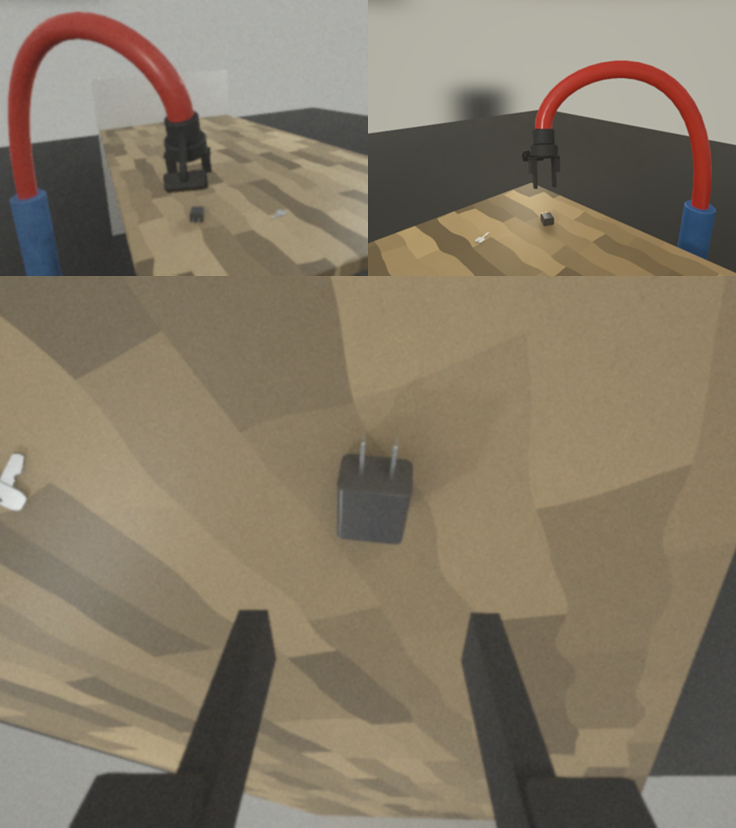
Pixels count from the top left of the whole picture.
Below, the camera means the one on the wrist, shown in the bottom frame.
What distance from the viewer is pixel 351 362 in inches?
5.94

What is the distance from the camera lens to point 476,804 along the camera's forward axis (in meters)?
0.91

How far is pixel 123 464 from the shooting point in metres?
0.20

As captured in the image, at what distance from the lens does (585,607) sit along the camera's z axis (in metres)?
0.27

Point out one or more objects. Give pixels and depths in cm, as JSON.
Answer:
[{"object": "charger", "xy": [374, 497], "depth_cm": 17.0}, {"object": "key", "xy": [5, 484], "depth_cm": 21.3}]

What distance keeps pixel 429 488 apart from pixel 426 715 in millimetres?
339

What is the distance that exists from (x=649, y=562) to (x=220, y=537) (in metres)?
0.24

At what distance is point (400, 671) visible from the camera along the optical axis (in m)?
0.37

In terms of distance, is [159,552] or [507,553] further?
[159,552]

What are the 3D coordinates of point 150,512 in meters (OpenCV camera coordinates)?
(-0.116, -0.021, 0.225)

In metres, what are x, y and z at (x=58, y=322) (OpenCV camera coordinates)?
(-0.109, -0.081, 0.149)

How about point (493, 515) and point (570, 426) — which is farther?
point (493, 515)

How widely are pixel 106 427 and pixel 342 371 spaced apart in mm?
109

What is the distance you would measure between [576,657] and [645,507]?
0.17 metres

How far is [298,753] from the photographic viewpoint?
64.2 cm

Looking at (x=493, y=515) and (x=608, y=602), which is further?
(x=608, y=602)

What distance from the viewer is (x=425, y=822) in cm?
116.0

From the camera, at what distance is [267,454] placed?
0.19 metres
